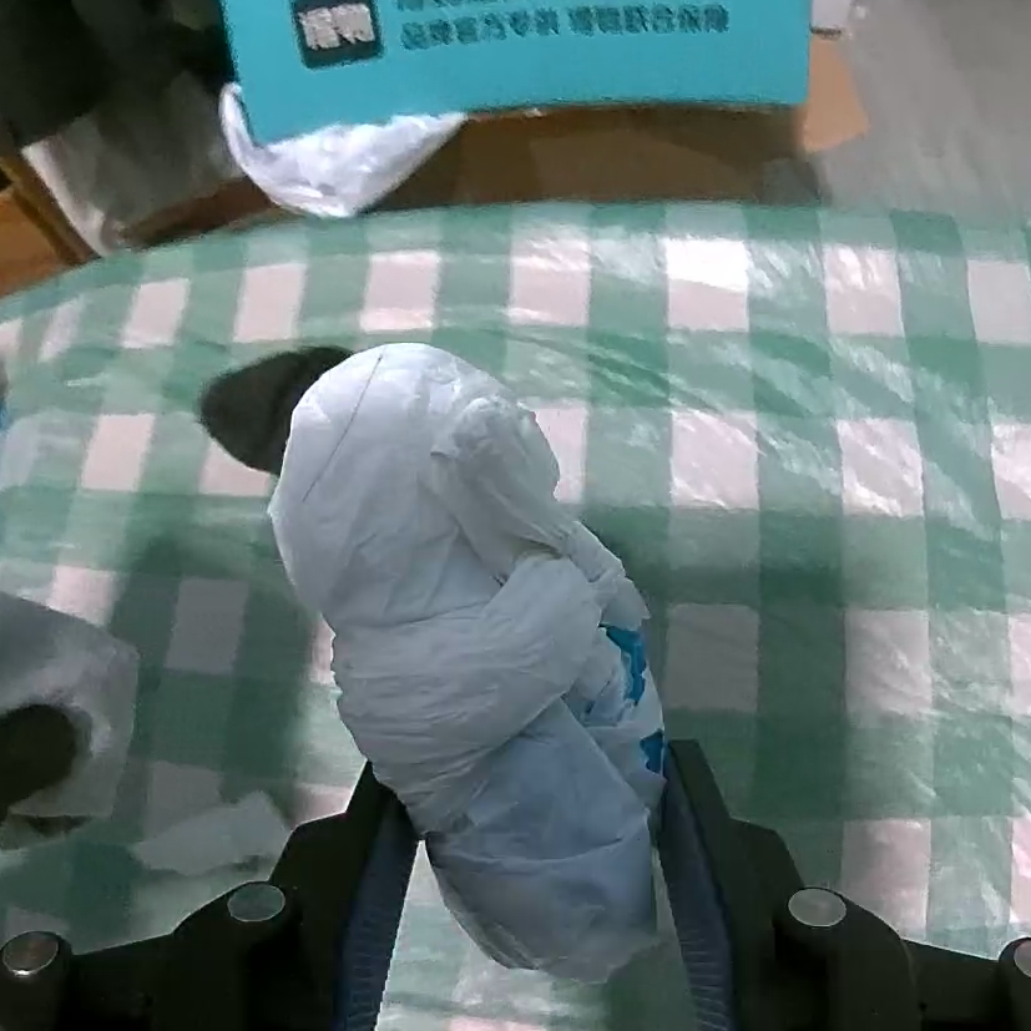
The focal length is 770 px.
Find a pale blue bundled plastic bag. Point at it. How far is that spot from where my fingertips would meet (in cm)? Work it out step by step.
Where the fingertips would meet: pixel (545, 781), depth ≈ 12.9 cm
Pale blue bundled plastic bag: pixel (490, 632), depth ≈ 9.2 cm
Ahead = object depth − fingertip depth = 9.2 − 12.9 = -3.7 cm
Right of the fingertips ≈ -0.7 cm
Down from the fingertips ≈ -2.9 cm
Straight-line distance = √(ahead² + right² + down²) = √((-3.7)² + (-0.7)² + (-2.9)²) = 4.8 cm
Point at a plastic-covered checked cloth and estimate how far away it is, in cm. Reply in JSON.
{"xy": [975, 531], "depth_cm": 23.8}
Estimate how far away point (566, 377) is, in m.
0.28
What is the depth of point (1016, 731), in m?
0.22
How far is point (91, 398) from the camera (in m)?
0.30
